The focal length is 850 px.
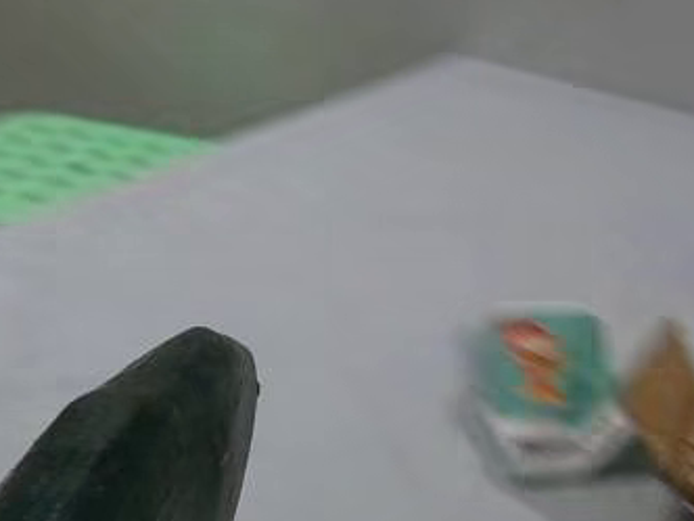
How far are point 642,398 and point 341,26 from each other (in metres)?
0.74

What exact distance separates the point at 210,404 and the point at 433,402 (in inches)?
8.40

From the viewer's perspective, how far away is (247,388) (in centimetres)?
10.1

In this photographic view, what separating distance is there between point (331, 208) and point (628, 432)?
22.6cm

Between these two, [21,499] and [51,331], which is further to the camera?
[51,331]

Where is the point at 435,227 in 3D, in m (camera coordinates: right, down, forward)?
(0.047, -0.017, 0.444)

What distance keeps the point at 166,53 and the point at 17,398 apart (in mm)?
791

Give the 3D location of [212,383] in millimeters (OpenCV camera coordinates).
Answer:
(-14, 13, 89)

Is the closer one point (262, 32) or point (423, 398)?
point (423, 398)

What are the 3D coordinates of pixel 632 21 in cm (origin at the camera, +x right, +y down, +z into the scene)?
(28.6, -23.9, 83.5)

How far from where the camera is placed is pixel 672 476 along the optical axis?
0.708 ft

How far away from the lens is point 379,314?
1.145 ft

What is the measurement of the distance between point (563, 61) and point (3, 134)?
0.57 metres

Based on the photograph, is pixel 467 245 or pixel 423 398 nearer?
pixel 423 398

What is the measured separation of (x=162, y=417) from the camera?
7.8 centimetres

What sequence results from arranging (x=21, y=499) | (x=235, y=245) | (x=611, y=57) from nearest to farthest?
(x=21, y=499) < (x=235, y=245) < (x=611, y=57)

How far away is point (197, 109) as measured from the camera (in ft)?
3.35

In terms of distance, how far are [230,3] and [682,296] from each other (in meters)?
0.69

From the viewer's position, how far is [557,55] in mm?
855

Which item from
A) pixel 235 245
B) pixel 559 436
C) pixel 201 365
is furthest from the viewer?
pixel 235 245

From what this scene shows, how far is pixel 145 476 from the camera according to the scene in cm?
7.1

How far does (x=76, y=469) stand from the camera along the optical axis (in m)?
0.07

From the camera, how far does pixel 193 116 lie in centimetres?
102.7
